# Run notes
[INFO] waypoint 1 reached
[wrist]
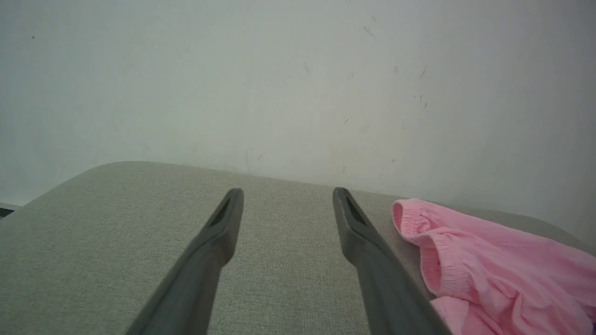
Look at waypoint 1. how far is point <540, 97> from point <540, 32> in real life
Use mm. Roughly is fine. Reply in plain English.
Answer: The real-world distance between point <540, 32> and point <540, 97> is approximately 152 millimeters.
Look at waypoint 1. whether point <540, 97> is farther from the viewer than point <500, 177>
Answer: no
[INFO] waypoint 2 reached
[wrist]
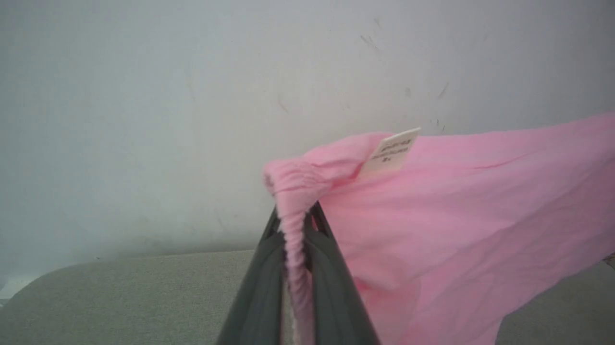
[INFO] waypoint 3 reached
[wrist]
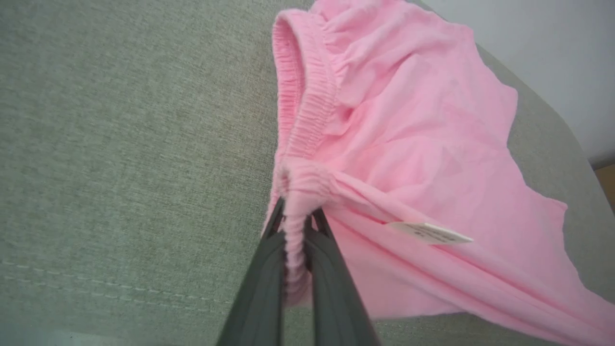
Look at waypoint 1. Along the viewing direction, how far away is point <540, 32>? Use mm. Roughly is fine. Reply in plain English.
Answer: The image puts point <540, 32> at a depth of 473 millimeters.
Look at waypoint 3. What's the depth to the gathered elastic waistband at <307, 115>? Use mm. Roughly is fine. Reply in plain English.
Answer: In camera coordinates, the gathered elastic waistband at <307, 115> has a depth of 133 millimeters.
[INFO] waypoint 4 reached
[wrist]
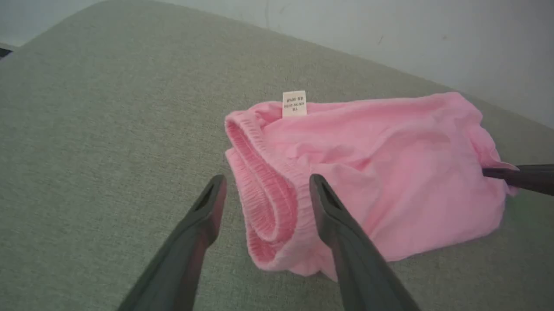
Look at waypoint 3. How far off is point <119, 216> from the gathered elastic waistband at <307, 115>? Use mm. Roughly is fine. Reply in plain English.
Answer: The estimated distance from point <119, 216> to the gathered elastic waistband at <307, 115> is 106 millimeters.
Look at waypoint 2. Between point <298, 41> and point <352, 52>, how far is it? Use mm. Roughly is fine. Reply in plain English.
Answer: The actual distance between point <352, 52> and point <298, 41> is close to 77 millimeters.
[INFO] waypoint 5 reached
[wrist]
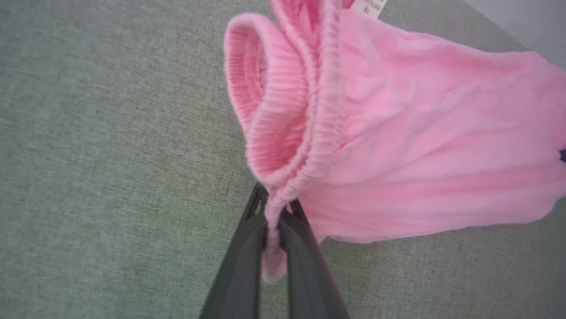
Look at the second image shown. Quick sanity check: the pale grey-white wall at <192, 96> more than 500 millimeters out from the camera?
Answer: no
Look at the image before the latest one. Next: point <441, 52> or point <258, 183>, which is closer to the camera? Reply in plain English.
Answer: Weighing point <441, 52> against point <258, 183> for camera distance, the nearer is point <258, 183>.
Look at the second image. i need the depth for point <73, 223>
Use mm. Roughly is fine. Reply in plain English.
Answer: The depth of point <73, 223> is 471 millimeters.
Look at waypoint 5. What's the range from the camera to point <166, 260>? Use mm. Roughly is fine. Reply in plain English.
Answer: The camera sees point <166, 260> at a depth of 109 millimeters.
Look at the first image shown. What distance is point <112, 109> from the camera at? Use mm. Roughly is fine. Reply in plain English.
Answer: The distance between the camera and point <112, 109> comes out to 573 millimeters.
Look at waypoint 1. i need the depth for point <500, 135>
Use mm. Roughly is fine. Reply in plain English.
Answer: The image puts point <500, 135> at a depth of 575 millimeters.
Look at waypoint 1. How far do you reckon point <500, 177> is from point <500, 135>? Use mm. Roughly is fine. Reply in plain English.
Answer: The distance from point <500, 177> to point <500, 135> is 135 millimeters.
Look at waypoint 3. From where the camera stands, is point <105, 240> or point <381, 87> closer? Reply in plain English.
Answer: Of point <105, 240> and point <381, 87>, the shallower in depth is point <105, 240>.
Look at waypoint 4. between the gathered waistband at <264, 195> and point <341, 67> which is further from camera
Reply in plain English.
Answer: Seen from the camera, of the gathered waistband at <264, 195> and point <341, 67> the further one is point <341, 67>.
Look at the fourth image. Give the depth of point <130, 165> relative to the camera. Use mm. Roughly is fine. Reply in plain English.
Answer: In camera coordinates, point <130, 165> has a depth of 175 millimeters.
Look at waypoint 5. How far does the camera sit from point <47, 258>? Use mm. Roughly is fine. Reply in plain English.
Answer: The estimated depth of point <47, 258> from the camera is 97 millimeters.
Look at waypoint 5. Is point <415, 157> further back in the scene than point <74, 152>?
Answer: yes
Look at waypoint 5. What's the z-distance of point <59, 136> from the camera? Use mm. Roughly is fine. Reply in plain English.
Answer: Relative to the camera, point <59, 136> sits at a depth of 104 millimeters.
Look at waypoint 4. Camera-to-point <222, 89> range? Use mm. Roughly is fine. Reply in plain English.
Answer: The distance between the camera and point <222, 89> comes out to 240 millimeters.
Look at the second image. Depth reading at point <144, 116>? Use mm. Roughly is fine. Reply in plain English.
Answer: The camera sees point <144, 116> at a depth of 354 millimeters.
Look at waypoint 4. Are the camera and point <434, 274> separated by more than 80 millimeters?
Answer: yes
